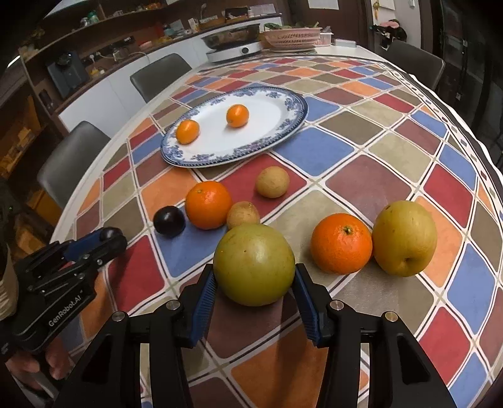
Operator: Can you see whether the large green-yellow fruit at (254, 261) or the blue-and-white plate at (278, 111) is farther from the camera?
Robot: The blue-and-white plate.
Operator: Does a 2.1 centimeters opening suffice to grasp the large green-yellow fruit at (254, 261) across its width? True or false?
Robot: False.
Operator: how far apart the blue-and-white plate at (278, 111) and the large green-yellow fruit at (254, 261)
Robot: 23.1 centimeters.
